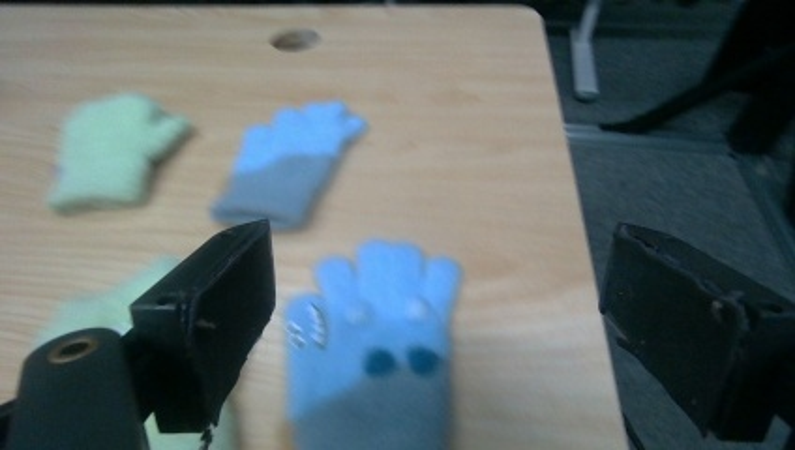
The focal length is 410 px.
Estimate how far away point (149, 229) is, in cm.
25.5
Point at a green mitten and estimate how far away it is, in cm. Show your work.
Pixel: (120, 135)
Endpoints: (71, 211), (145, 96)
Apparent span = sqrt((145 - 71)^2 + (211 - 96)^2) = 137 px
True span: about 10.2 cm
Depth = focal length * true span / apparent span = 410 * 10.2 / 137 = 30.5 cm
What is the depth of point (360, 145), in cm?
29.9
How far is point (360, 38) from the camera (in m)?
0.415
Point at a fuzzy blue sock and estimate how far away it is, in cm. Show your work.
Pixel: (368, 330)
Endpoints: (287, 345), (449, 345)
Apparent span = 449 - 287 = 162 px
True span: about 7.5 cm
Depth = focal length * true span / apparent span = 410 * 7.5 / 162 = 19.0 cm
